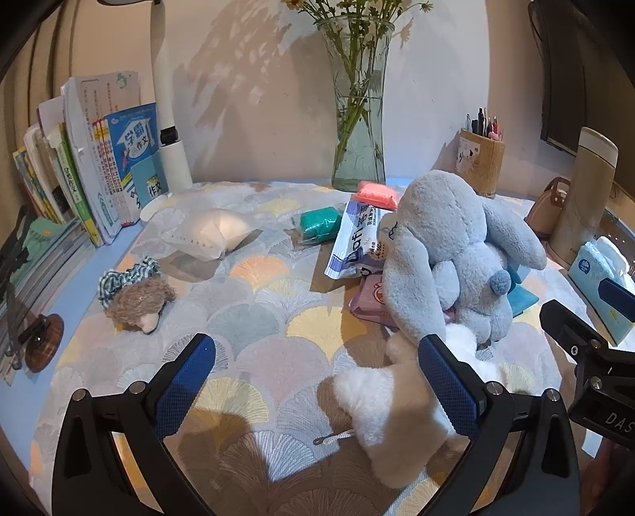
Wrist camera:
please estimate depth for the white-and-purple wipes pack at x=355, y=246
I need it in meters. Roughly is fine. Return JSON.
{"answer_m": 0.19}
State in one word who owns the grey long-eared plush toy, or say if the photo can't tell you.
Unknown
How far back from the lens is the white plastic bag at x=210, y=234? I need it in meters. Roughly is fine. Return JSON.
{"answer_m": 0.21}
The small brown hedgehog toy at x=139, y=302 is how far from the camera? I need it in meters. Roughly is fine. Return JSON.
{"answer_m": 0.15}
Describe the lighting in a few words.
Bright, warm light with distinct shadows
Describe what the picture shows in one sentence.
Black gripper arms reach over a table with a scallop-patterned cloth, holding plush toys, colourful packets, a glass vase of flowers, books and a pen holder.
